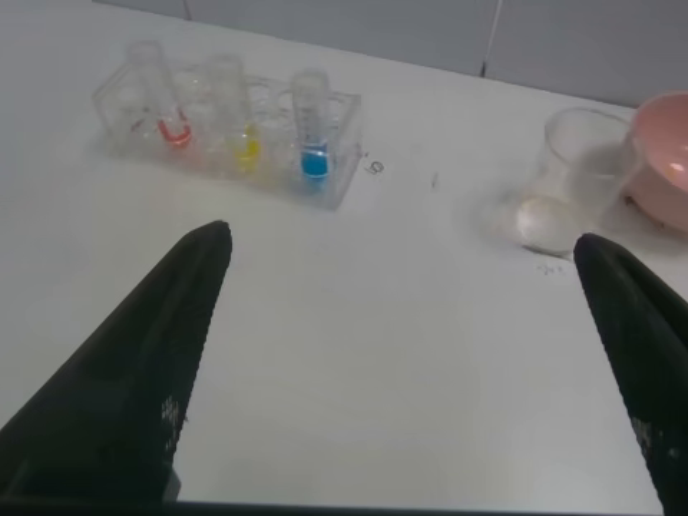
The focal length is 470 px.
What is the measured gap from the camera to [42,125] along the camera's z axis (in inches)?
20.80

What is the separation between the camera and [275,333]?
377 millimetres

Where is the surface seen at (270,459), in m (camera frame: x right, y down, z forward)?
(-0.051, 0.140, 0.323)

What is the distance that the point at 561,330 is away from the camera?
374mm

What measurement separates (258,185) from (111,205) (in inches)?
5.61

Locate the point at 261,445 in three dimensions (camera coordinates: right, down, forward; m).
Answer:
(-0.058, 0.132, 0.329)

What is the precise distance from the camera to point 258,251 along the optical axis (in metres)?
0.424

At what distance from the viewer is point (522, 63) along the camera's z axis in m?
0.537

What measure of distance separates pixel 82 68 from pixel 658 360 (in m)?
0.683

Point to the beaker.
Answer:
[576,181]

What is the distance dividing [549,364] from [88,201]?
1.466 ft

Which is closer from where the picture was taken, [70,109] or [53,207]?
[53,207]

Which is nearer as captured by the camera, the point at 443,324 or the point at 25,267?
the point at 443,324

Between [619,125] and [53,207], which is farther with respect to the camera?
[53,207]

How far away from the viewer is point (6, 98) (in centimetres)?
55.7

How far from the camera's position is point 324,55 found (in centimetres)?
59.5

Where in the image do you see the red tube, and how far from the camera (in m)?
[164,103], 0.465 m

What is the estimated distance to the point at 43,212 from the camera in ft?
1.496

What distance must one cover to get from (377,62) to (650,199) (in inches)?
13.84

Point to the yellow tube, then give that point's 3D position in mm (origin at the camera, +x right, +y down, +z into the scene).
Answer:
(238,115), at (-94, -127, 421)
